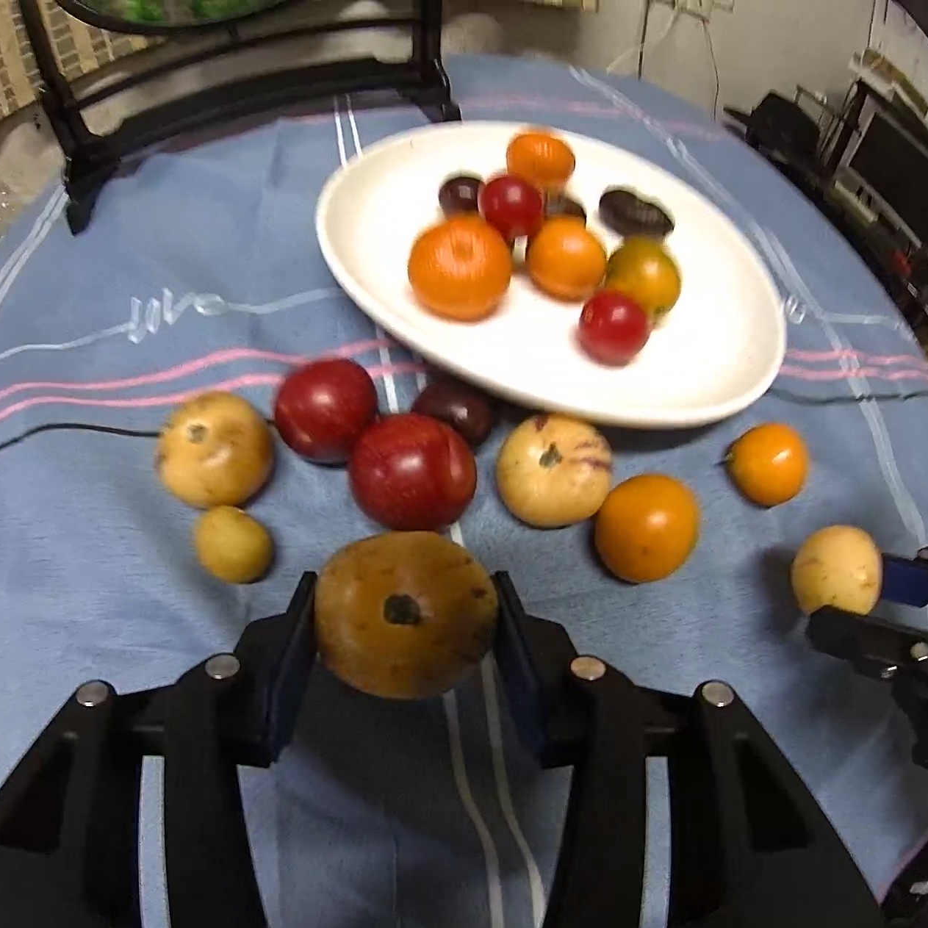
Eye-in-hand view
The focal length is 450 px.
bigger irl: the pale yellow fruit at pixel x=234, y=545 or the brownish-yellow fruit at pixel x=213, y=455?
brownish-yellow fruit

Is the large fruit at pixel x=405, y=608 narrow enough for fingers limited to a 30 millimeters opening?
Nope

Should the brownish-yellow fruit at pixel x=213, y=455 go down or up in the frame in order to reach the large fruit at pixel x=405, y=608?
down

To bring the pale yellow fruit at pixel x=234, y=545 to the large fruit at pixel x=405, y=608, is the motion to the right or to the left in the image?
right

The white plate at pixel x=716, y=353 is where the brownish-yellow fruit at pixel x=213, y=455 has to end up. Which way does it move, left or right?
right

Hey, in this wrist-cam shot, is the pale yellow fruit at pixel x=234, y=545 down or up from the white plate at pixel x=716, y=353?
down

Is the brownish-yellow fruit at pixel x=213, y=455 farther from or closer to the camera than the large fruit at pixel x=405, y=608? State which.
farther

